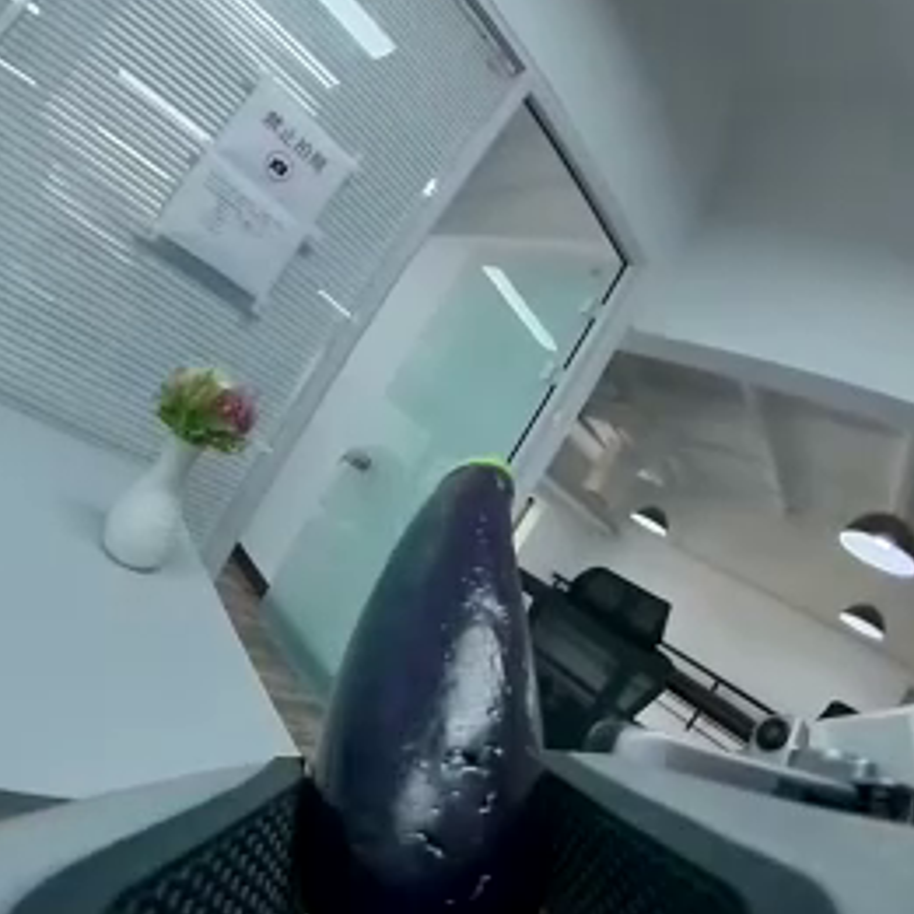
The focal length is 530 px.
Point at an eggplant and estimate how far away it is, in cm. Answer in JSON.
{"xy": [432, 716], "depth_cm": 10.4}
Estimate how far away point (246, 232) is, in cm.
118.3
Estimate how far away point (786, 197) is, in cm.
193.6
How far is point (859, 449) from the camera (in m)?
3.523
